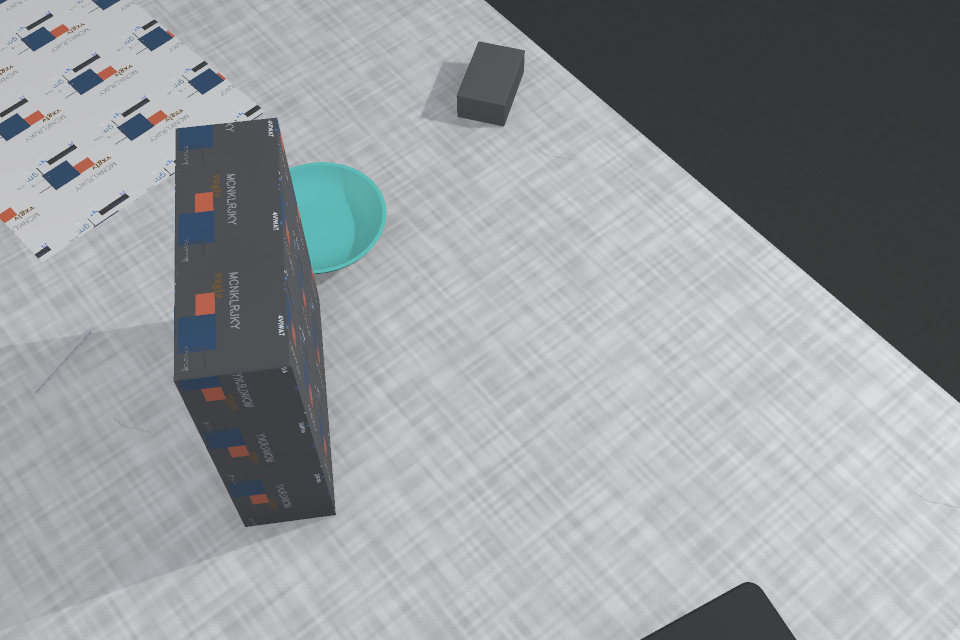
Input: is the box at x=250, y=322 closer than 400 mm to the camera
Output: No.
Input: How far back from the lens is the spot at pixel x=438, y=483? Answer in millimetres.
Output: 722 mm.
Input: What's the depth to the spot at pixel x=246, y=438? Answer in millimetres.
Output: 605 mm.
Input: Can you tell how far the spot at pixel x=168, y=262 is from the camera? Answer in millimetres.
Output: 817 mm.
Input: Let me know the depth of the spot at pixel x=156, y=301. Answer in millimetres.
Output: 798 mm.
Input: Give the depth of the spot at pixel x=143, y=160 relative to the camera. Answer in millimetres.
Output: 869 mm.
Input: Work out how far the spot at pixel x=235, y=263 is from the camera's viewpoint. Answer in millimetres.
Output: 581 mm.
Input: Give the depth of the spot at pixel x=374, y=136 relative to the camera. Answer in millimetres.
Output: 881 mm.
